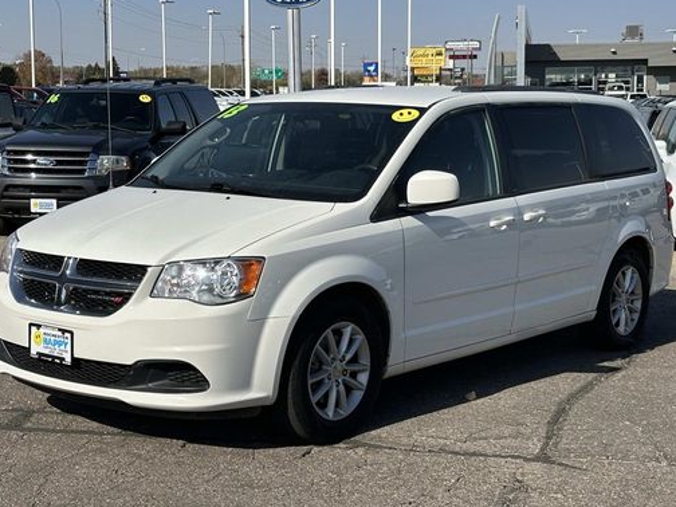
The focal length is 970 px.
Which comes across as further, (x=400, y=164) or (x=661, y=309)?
(x=661, y=309)

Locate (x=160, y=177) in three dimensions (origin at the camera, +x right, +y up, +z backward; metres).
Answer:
(-1.09, 0.47, -5.98)

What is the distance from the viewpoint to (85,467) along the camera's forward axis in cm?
463

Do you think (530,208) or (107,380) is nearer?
(107,380)

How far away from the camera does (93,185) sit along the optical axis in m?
11.5

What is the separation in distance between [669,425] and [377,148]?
2241mm

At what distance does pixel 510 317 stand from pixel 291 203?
1.68 m

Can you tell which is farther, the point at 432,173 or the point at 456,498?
the point at 432,173

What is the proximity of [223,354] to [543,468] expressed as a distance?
64.7 inches

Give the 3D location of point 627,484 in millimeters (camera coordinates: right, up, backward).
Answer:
(1345, -1077, -4531)

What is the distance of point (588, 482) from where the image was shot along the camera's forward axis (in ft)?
15.0

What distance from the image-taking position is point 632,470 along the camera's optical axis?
4.71m

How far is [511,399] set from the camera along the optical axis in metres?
5.82

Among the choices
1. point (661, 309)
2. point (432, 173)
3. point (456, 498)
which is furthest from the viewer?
point (661, 309)

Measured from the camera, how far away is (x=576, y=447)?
5020 mm

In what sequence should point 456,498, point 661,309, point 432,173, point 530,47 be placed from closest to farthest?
point 456,498, point 432,173, point 661,309, point 530,47

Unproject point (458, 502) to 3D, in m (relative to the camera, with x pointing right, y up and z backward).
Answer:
(0.53, -1.09, -4.30)

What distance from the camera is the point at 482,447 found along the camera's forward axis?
498cm

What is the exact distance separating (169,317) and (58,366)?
0.71 m

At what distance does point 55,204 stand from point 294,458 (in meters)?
7.61

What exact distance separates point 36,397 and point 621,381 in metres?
3.62

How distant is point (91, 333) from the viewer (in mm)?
4572

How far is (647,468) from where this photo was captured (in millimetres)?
4734
